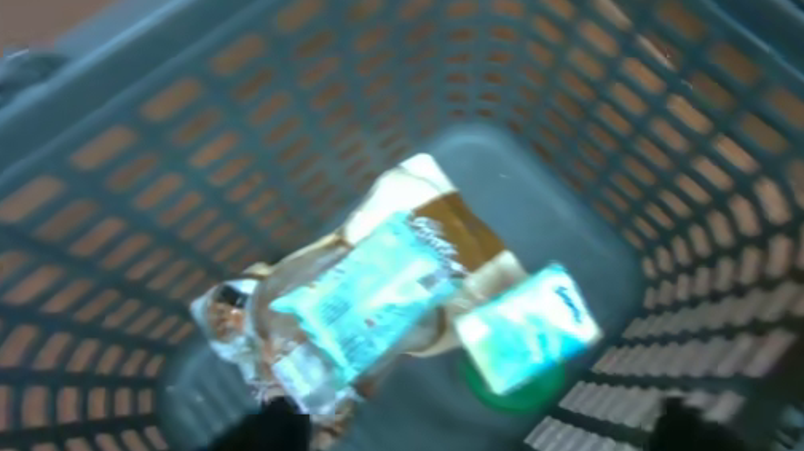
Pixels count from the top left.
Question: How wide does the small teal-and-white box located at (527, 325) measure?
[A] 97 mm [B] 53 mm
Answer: B

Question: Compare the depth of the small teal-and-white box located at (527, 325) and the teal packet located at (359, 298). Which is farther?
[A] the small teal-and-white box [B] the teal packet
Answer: B

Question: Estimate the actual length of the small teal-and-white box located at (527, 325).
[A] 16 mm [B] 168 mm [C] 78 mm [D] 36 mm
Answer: C

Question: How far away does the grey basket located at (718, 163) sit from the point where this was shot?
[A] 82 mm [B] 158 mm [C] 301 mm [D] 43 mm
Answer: C

